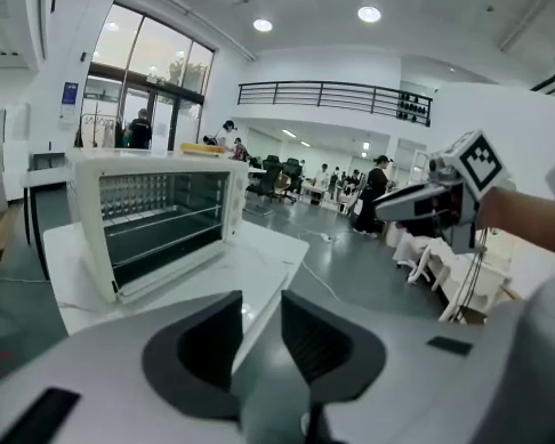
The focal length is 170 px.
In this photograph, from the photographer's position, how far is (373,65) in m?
3.380

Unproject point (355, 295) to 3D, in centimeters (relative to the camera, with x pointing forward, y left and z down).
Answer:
(161.0, -78.4, 73.5)

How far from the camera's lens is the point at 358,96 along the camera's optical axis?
12.467 ft

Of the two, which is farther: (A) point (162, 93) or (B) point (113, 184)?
(A) point (162, 93)

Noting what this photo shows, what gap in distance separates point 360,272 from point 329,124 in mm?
4029

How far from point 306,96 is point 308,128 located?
3.160ft

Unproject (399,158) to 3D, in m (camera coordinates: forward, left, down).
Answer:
(4.315, -3.588, -1.796)

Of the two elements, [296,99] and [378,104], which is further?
[296,99]

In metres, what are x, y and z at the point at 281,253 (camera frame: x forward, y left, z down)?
(0.578, -0.014, 0.108)

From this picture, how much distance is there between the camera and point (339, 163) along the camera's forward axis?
18.226 ft

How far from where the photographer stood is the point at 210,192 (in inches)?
18.90

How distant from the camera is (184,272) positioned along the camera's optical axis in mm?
355

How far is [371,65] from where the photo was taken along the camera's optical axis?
3402mm

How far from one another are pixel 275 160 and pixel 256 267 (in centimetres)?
396.6

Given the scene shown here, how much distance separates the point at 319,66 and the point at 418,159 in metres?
3.784

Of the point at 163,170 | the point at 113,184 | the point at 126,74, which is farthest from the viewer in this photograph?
the point at 126,74

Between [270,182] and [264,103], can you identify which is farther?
[264,103]

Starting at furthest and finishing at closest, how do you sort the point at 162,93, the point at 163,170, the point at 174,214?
the point at 162,93, the point at 174,214, the point at 163,170

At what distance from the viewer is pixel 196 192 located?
498mm

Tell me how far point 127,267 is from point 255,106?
601.2 cm

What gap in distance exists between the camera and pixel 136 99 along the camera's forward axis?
273.4 centimetres

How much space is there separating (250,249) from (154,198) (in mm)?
366

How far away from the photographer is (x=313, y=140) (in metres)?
5.587
